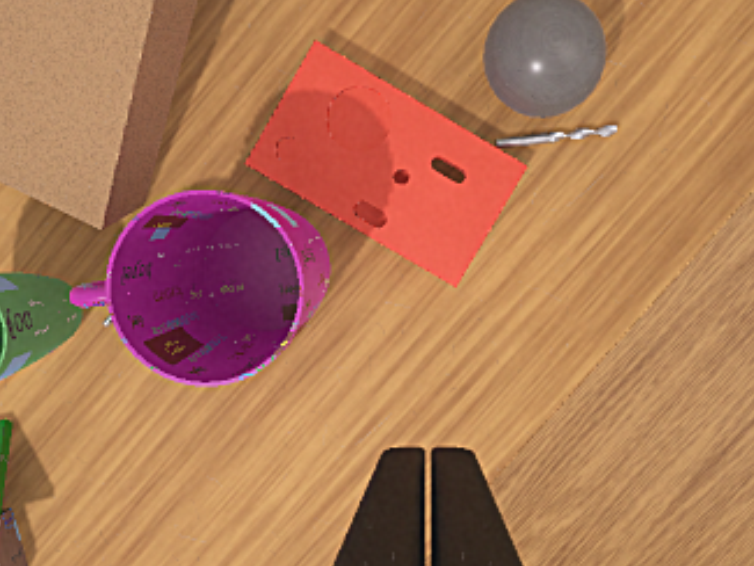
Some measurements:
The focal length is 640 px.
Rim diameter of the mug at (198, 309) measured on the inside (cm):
8.3
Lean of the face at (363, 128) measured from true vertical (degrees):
90
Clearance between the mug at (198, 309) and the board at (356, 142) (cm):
1.0
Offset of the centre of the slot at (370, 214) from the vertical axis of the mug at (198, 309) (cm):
7.3
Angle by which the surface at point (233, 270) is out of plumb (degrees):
90
